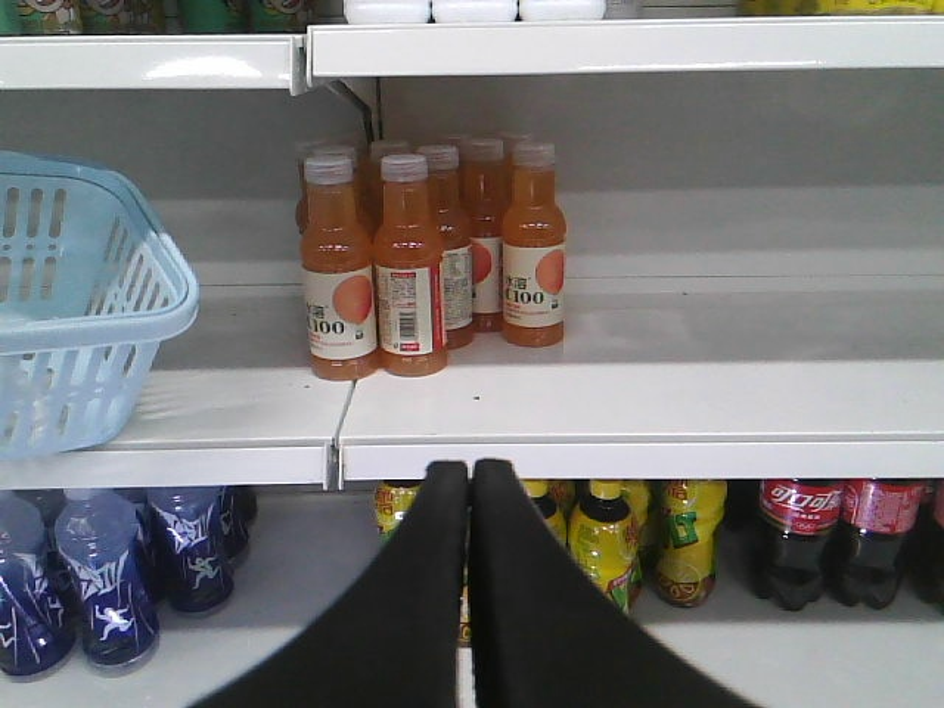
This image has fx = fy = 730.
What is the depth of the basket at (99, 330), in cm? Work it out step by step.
Physical span: about 22.1 cm
Endpoints: (99, 167), (99, 443)
Span in pixels = 443 - 167 = 276 px
Distance = focal length * physical span / span in pixels = 730 * 22.1 / 276 = 58.5 cm
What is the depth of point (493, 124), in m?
0.830
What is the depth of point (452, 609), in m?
0.075
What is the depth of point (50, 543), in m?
0.721
